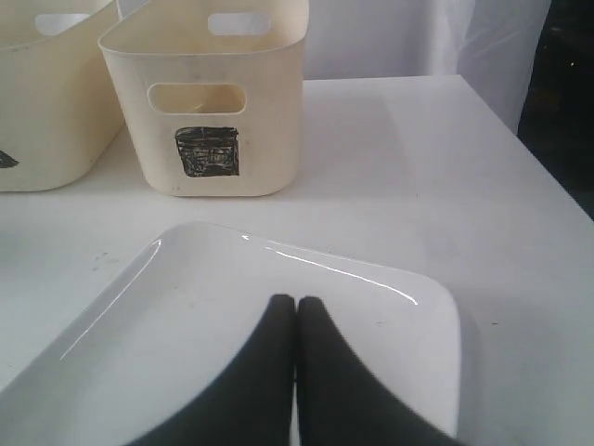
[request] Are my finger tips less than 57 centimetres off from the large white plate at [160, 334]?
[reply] Yep.
